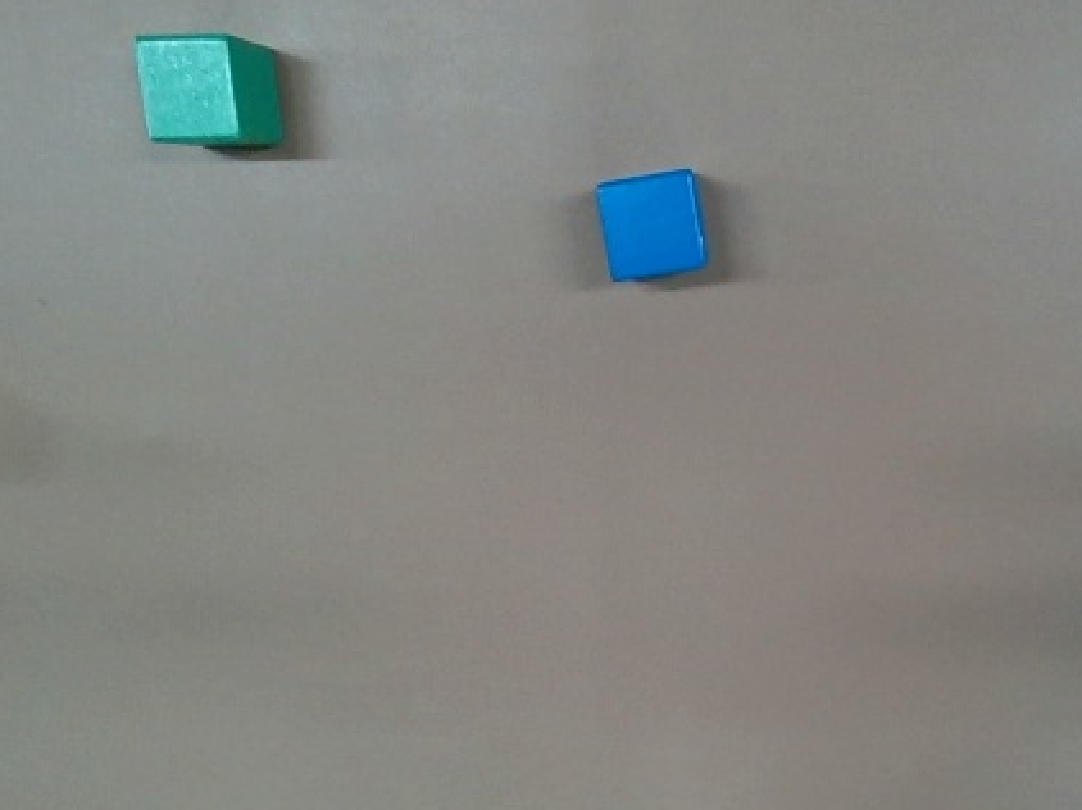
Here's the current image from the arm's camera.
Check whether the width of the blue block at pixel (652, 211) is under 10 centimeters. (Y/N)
Y
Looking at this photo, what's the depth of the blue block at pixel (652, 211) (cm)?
49.1 centimeters
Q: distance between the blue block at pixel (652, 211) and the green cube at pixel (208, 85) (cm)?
22.9 centimeters
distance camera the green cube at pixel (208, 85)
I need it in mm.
489 millimeters
